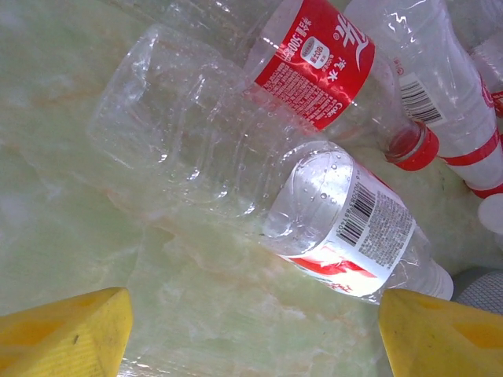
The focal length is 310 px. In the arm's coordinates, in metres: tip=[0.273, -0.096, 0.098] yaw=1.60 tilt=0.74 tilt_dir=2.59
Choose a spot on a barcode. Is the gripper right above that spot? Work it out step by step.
Barcode: at (360, 210)
Where the gripper would land: (186, 252)
Offset right in the image ≈ 0.065 m
Offset up in the image ≈ 0.024 m
Image right, in the arm's axes = (cos(yaw), sin(yaw)) = (cos(1.60), sin(1.60)) = (-0.029, 1.000)
Image up, in the arm's axes = (-sin(yaw), cos(yaw)) = (-1.000, -0.029)
Move = offset right × image right + offset up × image up = 0.065 × (-0.029, 1.000) + 0.024 × (-1.000, -0.029) = (-0.026, 0.064) m
New position = tip + move = (0.273, -0.096) + (-0.026, 0.064) = (0.247, -0.032) m
Distance to move = √((-0.026)² + 0.064²) = 0.069 m
Lined up (within 0.02 m)? 0.069 ≥ 0.02, so no
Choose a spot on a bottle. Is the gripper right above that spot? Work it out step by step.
Bottle: at (255, 166)
Where the gripper would land: (186, 252)
Offset right in the image ≈ 0.012 m
Offset up in the image ≈ 0.041 m
Image right, in the arm's axes = (cos(yaw), sin(yaw)) = (cos(1.60), sin(1.60)) = (-0.029, 1.000)
Image up, in the arm's axes = (-sin(yaw), cos(yaw)) = (-1.000, -0.029)
Move = offset right × image right + offset up × image up = 0.012 × (-0.029, 1.000) + 0.041 × (-1.000, -0.029) = (-0.041, 0.011) m
New position = tip + move = (0.273, -0.096) + (-0.041, 0.011) = (0.232, -0.085) m
Distance to move = √((-0.041)² + 0.011²) = 0.042 m
Lined up (within 0.02 m)? 0.042 ≥ 0.02, so no
